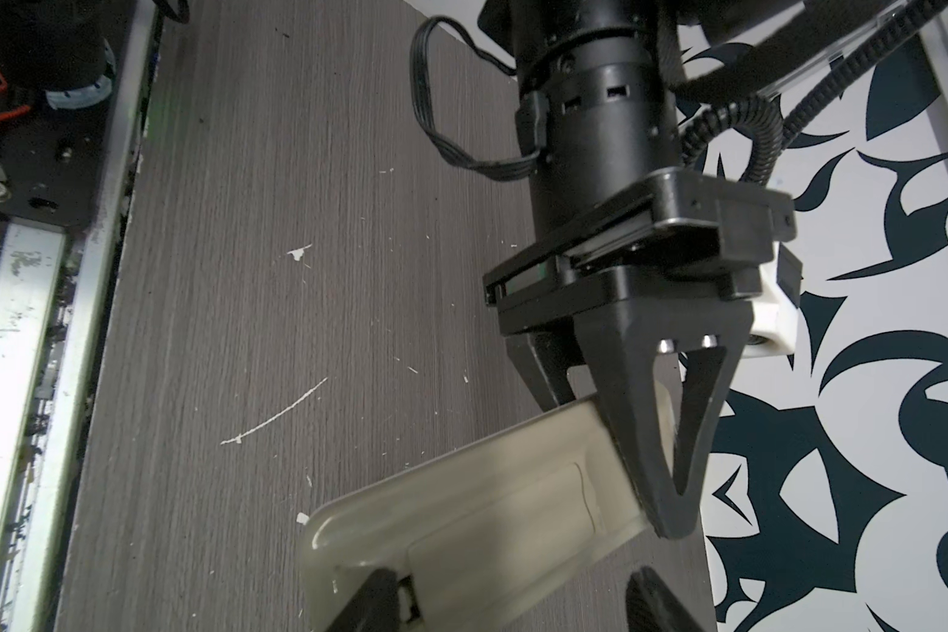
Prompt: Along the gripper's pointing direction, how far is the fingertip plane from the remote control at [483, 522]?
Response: Approximately 0.7 inches

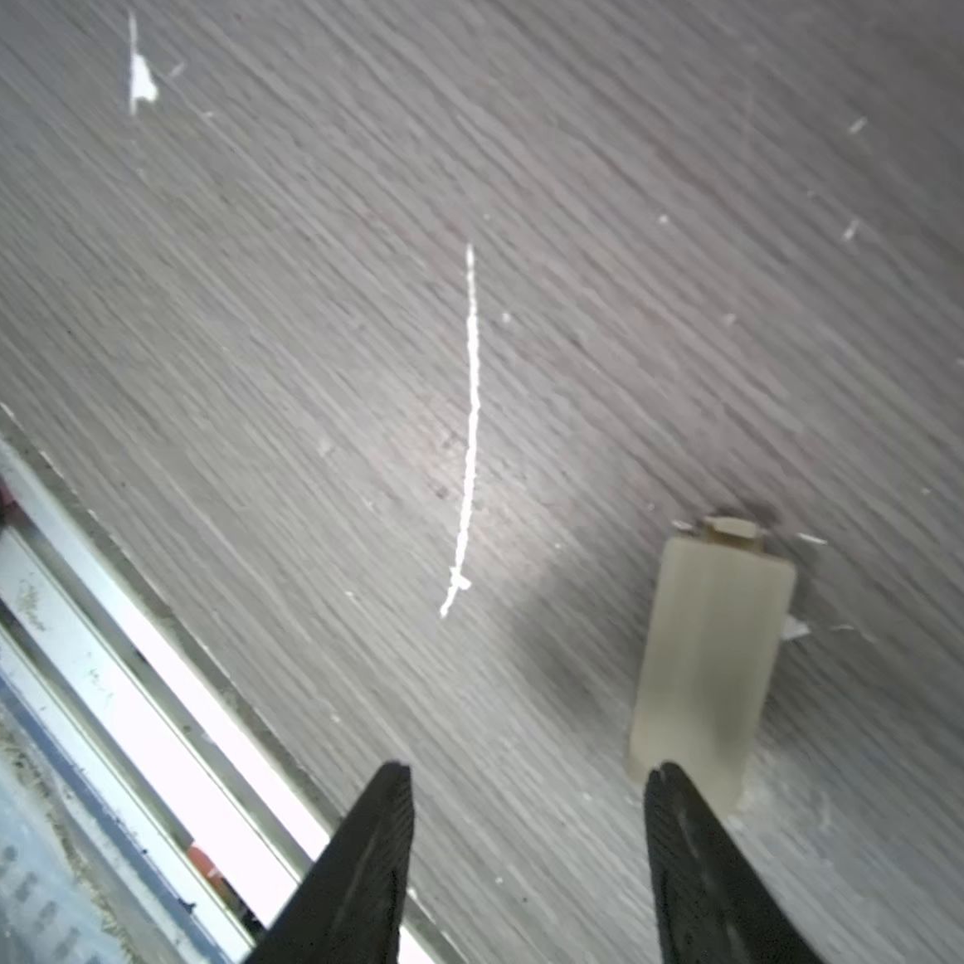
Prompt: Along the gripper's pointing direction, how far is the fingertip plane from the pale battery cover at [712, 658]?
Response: Approximately 1.0 inches

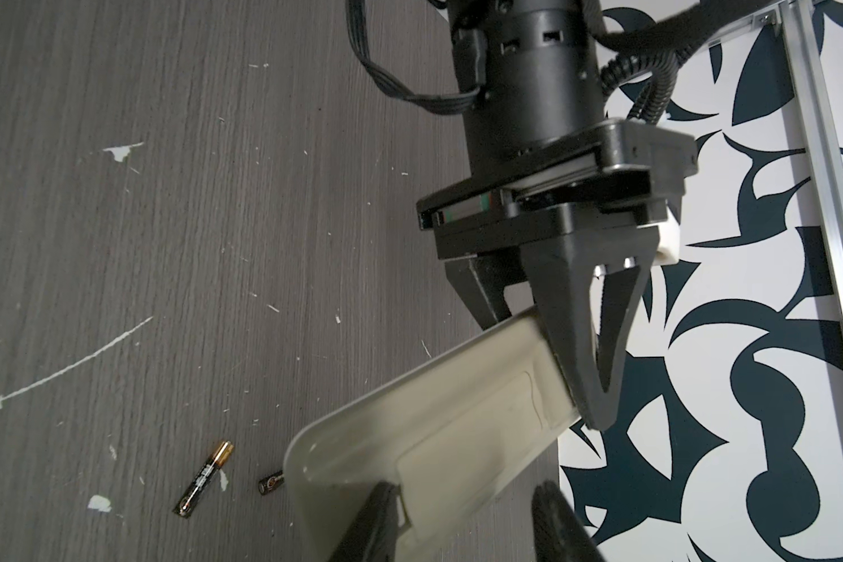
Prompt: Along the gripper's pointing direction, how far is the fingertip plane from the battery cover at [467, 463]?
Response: Approximately 0.7 inches

